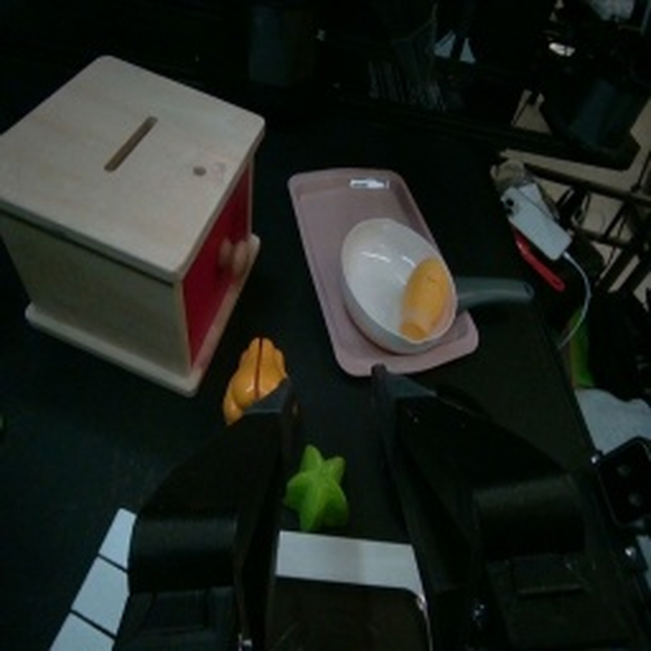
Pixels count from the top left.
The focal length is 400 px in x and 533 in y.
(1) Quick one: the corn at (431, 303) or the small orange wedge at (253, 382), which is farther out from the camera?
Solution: corn
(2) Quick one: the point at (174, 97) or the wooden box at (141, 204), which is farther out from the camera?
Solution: point at (174, 97)
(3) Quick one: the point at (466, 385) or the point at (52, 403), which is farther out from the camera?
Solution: point at (466, 385)
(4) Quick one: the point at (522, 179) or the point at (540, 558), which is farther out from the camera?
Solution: point at (522, 179)
